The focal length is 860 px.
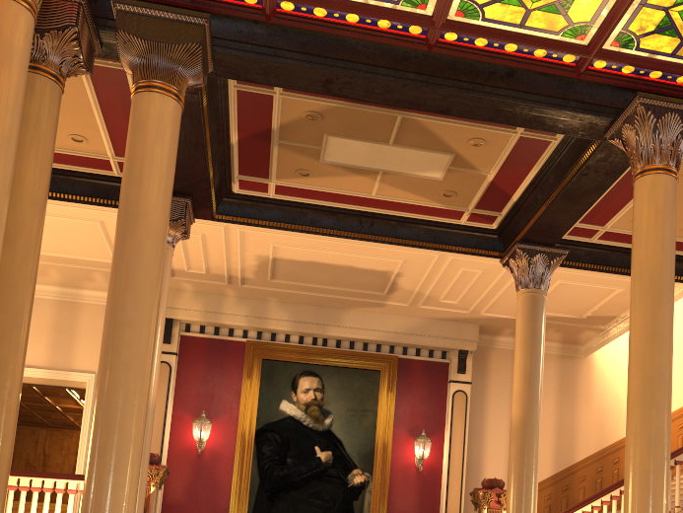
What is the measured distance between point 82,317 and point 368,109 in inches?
315

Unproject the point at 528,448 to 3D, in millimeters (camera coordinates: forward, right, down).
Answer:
(9322, 2118, 2108)

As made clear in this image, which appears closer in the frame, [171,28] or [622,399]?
[171,28]

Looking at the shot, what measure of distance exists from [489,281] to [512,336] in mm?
2871

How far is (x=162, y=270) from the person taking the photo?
6414 millimetres

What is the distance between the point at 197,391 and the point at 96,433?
27.2 ft

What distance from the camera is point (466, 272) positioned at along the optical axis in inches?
486

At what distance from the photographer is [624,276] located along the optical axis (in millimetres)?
11913

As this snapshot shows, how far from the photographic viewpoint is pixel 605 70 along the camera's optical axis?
24.0ft

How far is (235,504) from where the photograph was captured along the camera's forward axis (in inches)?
530

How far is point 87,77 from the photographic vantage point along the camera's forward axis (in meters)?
8.36

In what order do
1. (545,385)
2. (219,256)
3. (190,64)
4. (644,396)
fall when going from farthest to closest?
(545,385), (219,256), (190,64), (644,396)

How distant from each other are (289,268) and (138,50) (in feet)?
20.7

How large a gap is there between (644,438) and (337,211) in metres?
5.12

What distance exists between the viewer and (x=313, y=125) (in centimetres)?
873

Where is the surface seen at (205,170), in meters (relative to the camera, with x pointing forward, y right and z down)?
(9.14, -1.34, -0.81)

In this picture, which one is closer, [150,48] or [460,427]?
[150,48]

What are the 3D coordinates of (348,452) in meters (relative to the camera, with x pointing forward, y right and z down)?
(13.97, 0.12, 3.18)

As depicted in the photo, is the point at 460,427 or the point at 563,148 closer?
the point at 563,148

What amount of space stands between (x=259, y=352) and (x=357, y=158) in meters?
5.91

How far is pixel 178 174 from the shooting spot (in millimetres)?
9288

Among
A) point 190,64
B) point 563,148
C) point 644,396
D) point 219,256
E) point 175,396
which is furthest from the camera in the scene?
point 175,396

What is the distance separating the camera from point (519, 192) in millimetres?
9511
